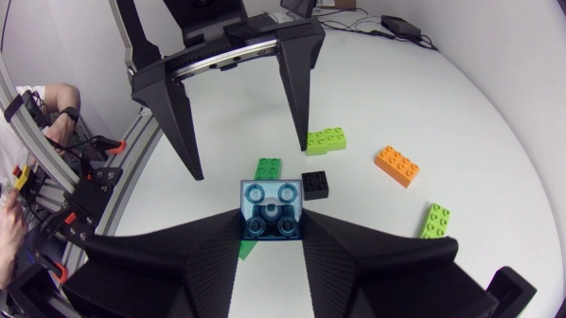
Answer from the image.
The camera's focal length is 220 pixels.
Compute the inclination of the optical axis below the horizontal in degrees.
48
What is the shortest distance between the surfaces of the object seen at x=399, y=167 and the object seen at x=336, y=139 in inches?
2.0
